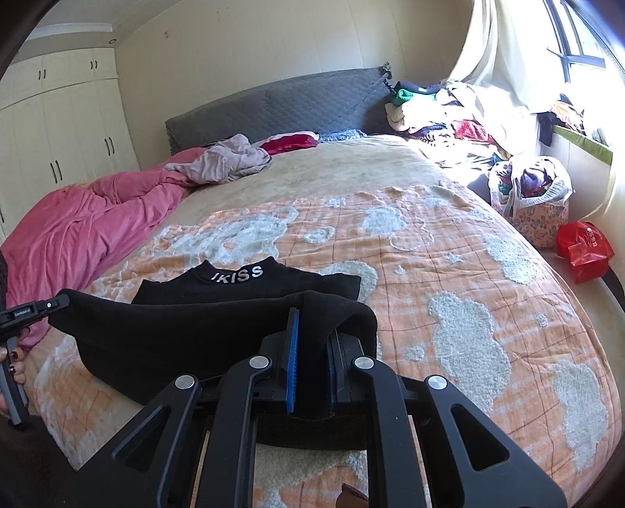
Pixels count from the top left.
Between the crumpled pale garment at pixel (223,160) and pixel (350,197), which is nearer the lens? The nearer one is pixel (350,197).
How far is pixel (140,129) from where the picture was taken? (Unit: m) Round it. 2.03m from the camera.
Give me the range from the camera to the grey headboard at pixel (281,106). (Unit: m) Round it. The camera is 1.76m from the grey headboard at pixel (281,106).
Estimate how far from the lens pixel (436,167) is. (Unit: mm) Somewhere near 755mm.
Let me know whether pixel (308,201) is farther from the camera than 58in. no
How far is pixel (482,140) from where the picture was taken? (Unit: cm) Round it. Somewhere near 113cm.
